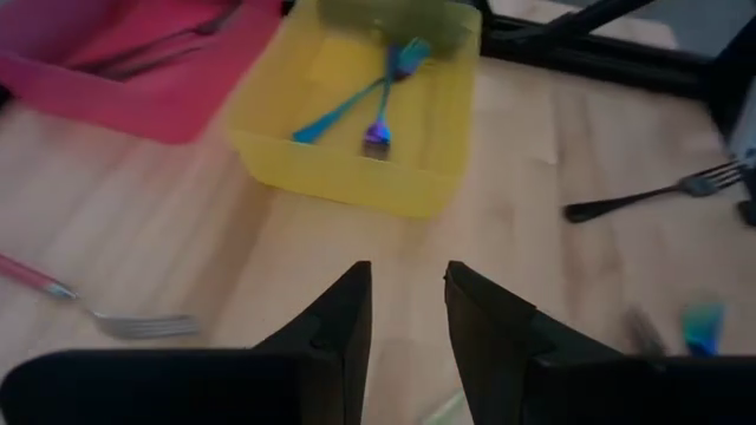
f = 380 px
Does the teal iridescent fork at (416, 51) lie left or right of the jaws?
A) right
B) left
A
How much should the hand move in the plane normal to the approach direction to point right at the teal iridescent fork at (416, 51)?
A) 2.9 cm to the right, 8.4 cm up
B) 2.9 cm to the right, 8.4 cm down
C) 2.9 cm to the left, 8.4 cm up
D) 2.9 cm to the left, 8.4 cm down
A
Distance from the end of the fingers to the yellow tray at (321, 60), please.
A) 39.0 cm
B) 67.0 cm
A
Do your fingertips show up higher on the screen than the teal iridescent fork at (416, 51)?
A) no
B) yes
A
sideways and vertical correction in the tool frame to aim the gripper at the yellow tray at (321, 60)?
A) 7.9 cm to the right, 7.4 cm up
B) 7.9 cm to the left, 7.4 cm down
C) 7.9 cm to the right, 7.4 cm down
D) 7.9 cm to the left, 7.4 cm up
D
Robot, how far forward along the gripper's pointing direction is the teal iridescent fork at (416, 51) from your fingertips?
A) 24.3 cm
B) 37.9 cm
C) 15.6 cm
B
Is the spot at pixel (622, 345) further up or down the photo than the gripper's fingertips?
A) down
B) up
A
